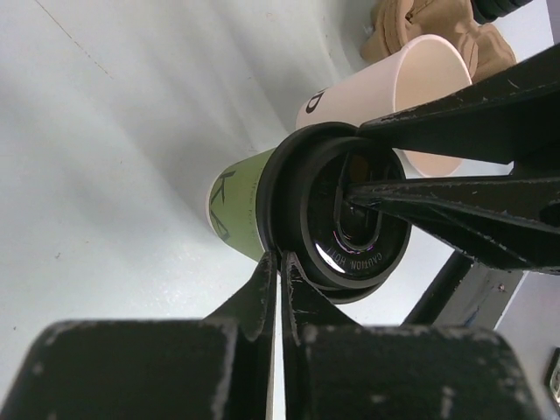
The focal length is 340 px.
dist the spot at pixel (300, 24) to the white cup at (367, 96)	118 millimeters
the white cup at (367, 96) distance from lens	206 millimeters
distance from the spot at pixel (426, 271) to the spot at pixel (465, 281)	86 millimeters
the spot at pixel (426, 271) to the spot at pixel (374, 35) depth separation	115 millimeters
